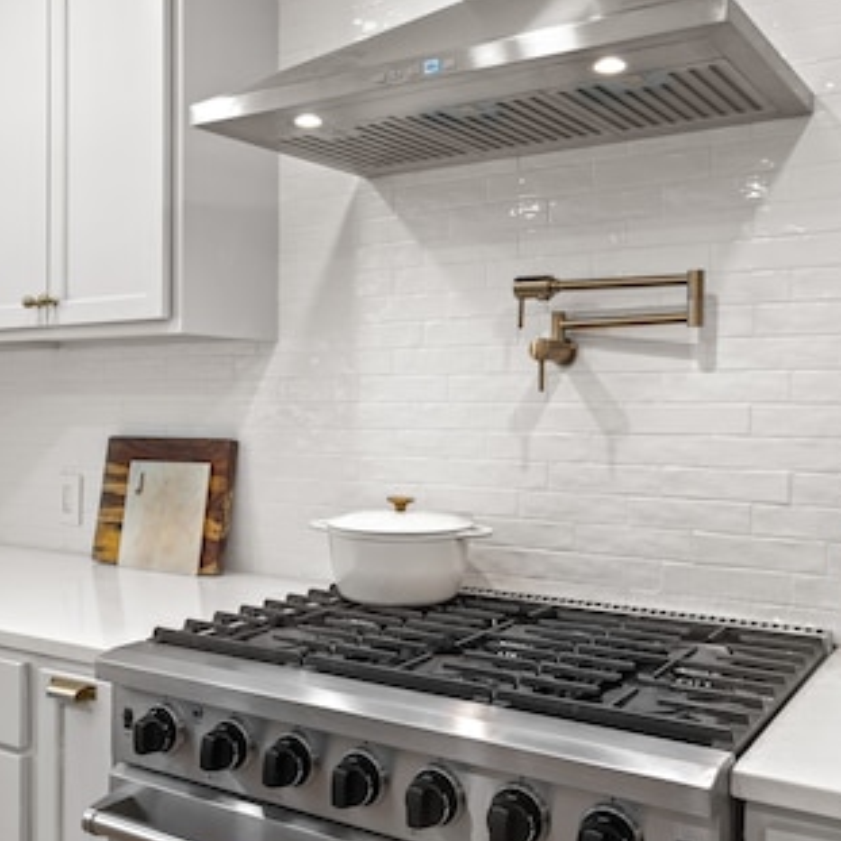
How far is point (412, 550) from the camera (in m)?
1.998
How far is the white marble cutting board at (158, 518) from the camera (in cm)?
260.0
